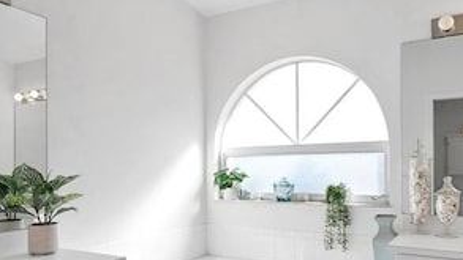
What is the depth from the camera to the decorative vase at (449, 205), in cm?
246.8
